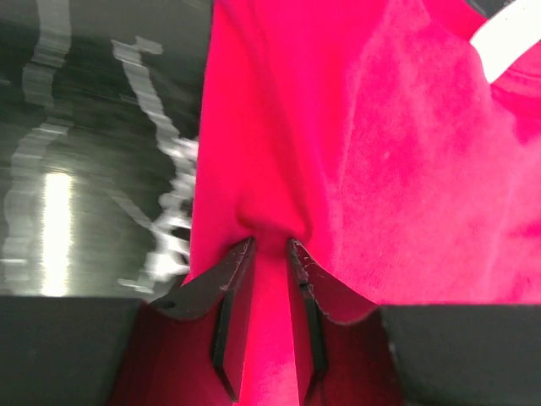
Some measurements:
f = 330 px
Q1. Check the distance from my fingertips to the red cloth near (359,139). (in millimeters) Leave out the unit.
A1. 64

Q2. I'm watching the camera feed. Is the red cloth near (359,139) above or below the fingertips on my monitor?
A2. above

